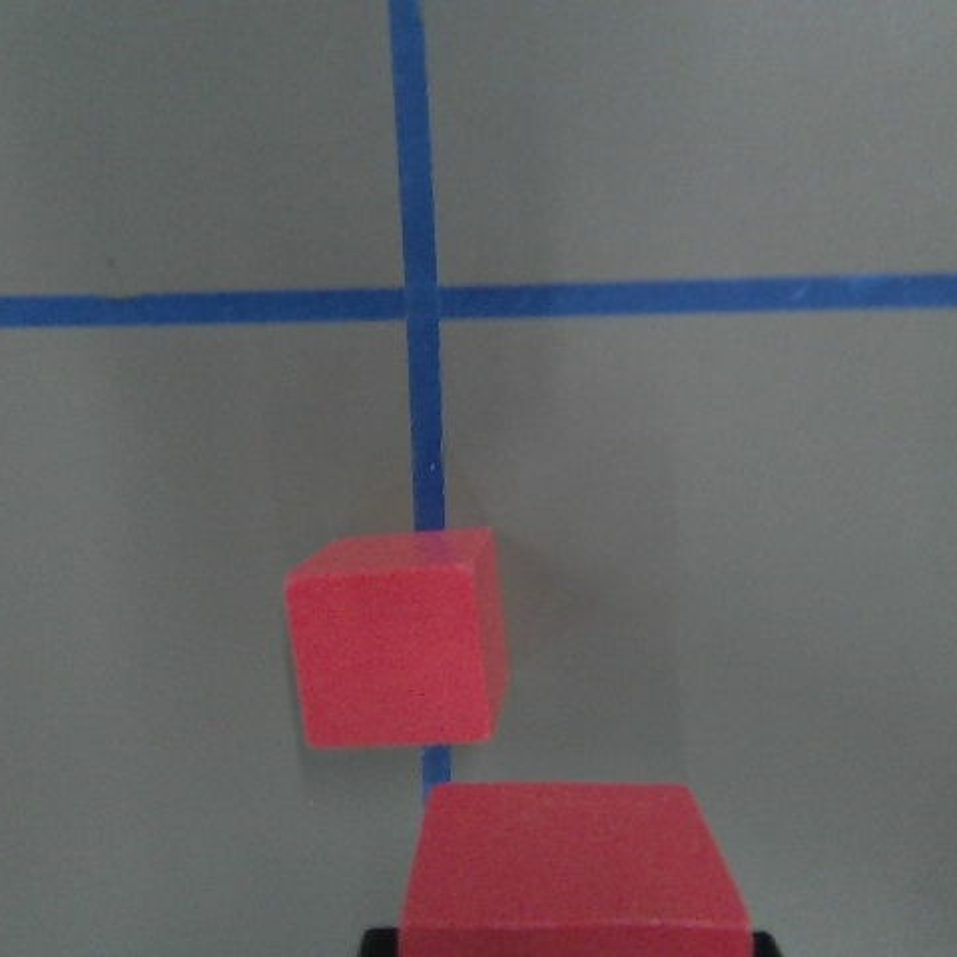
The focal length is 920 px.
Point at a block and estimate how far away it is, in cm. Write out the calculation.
Position in the image: (525, 868)
Endpoints: (411, 870), (726, 870)
Apparent size = 726 - 411 = 315 px
Physical size ~ 4.8 cm
Distance from the camera = focal length * physical size / apparent size = 920 * 4.8 / 315 = 14.0 cm
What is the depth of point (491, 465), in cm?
28.2
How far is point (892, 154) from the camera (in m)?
0.255
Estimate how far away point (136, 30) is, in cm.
27.3
